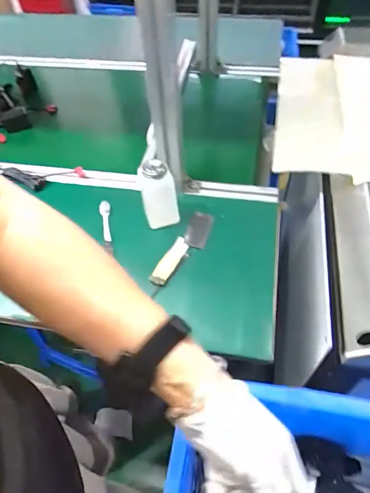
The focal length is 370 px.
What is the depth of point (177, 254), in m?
0.61
